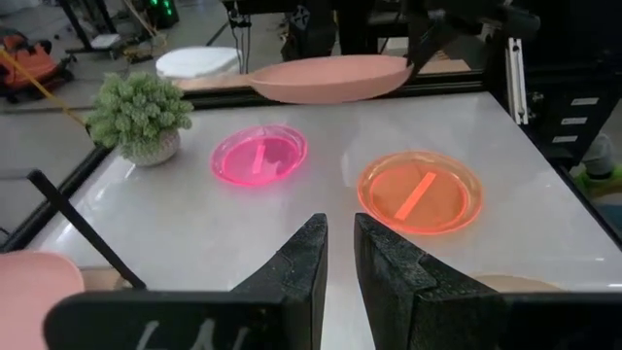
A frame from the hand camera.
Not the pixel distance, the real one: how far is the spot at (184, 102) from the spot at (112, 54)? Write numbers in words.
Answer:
Four thousand two hundred twelve millimetres
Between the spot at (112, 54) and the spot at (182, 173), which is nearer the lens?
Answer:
The spot at (182, 173)
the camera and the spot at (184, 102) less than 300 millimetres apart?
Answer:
No
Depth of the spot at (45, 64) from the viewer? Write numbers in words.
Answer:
Three thousand two hundred thirty millimetres
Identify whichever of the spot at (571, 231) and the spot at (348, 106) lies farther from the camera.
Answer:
The spot at (348, 106)
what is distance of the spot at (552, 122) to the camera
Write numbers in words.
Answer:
Six hundred forty-nine millimetres
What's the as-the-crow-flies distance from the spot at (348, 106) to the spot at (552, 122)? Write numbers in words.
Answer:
Four hundred thirty millimetres
